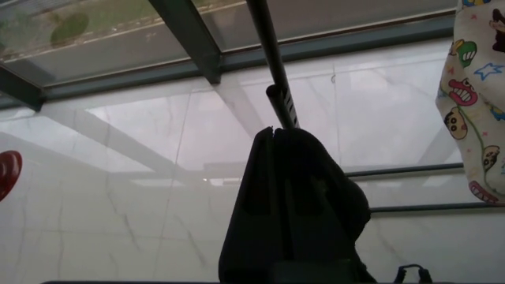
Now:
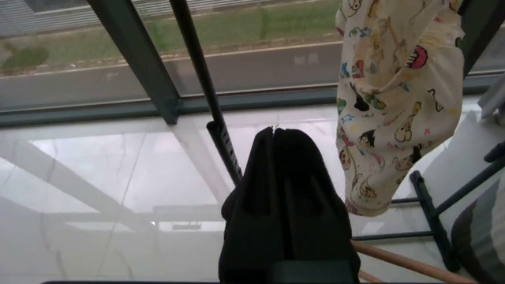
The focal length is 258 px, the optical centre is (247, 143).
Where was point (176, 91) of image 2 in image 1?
[216, 46]
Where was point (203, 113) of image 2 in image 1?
[247, 69]
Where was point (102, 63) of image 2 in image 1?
[141, 24]
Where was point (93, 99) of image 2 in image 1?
[136, 62]
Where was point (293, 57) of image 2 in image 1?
out of view
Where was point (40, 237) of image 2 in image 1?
[107, 198]
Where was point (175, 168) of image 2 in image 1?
[222, 129]
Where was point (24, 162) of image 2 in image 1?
[85, 129]
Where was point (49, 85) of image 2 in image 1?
[94, 52]
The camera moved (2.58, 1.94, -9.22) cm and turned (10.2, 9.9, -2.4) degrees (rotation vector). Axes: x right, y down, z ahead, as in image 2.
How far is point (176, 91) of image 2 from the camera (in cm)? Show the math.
Same point in image 1: (216, 46)
Lens distortion: small
Without the rotation = (216, 46) rotated by (-10.2, -9.9, 2.4) degrees = (175, 91)
Shift in x = 175 - 176 = -1 px, too small to triangulate
Estimated depth ≈ 156.6 cm
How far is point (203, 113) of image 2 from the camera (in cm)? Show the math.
Same point in image 1: (247, 69)
Lens distortion: small
Without the rotation = (247, 69) rotated by (-10.2, -9.9, 2.4) degrees = (205, 115)
Shift in x = 205 - 203 = 2 px, too small to triangulate
Estimated depth ≈ 154.3 cm
